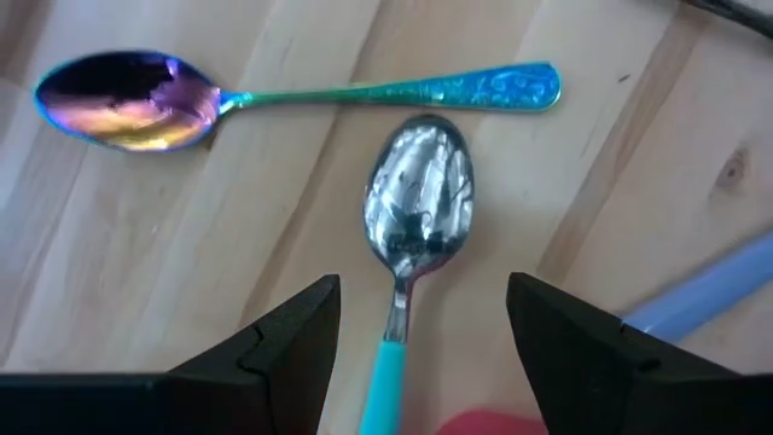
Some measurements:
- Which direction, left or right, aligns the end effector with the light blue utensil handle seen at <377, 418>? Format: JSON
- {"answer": "left"}
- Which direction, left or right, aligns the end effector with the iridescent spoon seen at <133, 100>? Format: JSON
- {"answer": "left"}
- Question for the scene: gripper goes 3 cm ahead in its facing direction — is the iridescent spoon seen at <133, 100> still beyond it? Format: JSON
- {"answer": true}
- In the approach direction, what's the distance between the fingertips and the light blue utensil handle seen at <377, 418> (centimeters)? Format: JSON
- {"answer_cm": 1.6}
